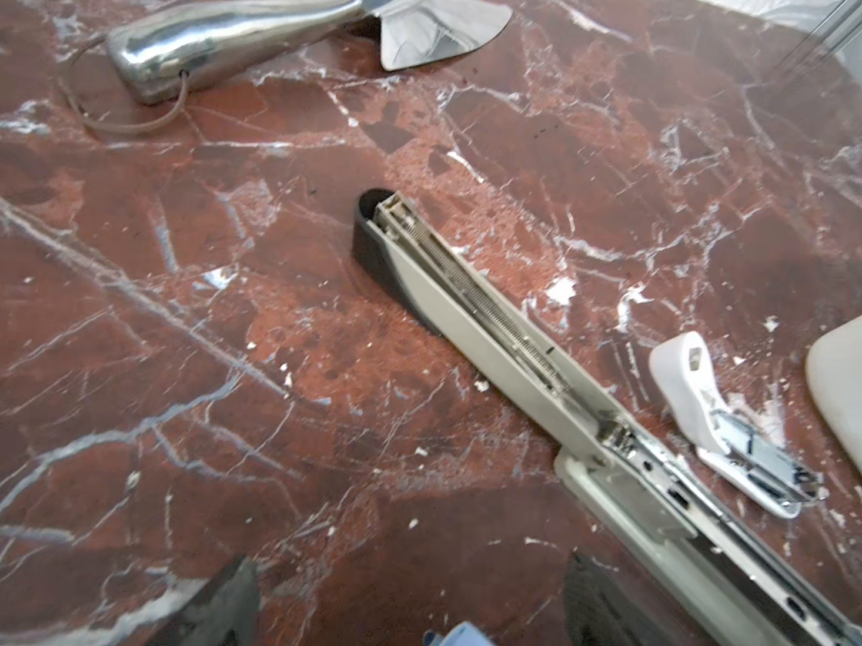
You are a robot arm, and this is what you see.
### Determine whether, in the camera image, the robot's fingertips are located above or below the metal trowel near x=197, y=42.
The robot's fingertips appear below the metal trowel near x=197, y=42 in the camera image.

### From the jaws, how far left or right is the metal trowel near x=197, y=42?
Something like 9.7 cm to the left.

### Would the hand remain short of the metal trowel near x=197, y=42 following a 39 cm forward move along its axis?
No

